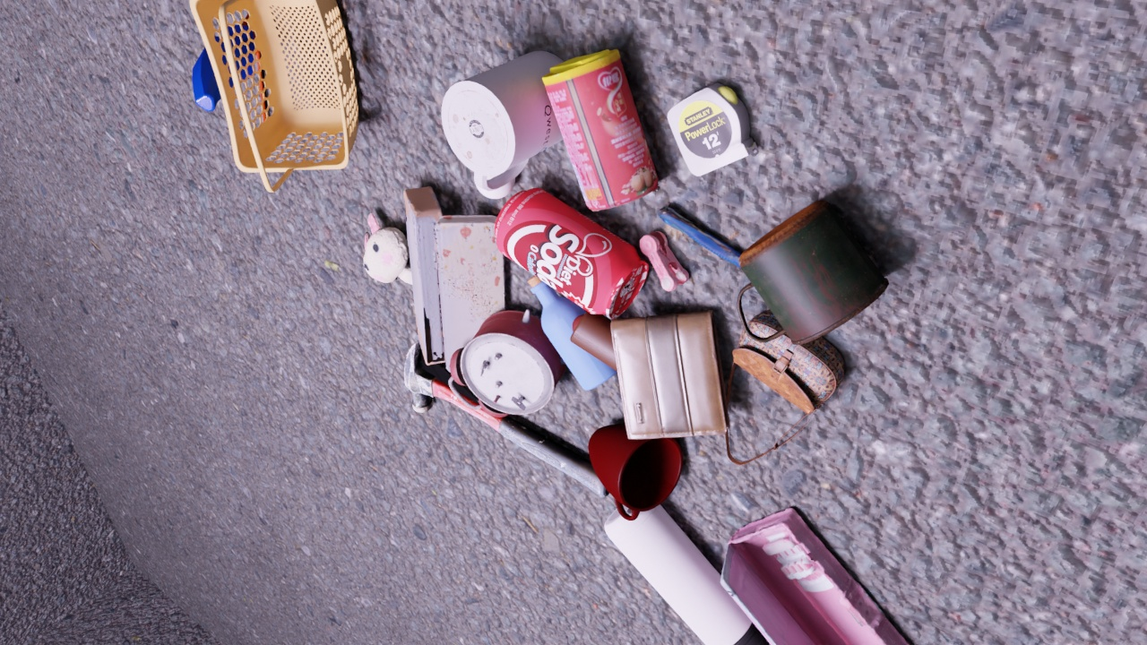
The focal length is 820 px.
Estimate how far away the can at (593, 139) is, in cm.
69.7
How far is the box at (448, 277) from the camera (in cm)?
95.0
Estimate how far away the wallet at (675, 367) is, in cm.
77.8
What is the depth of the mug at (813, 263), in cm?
63.7
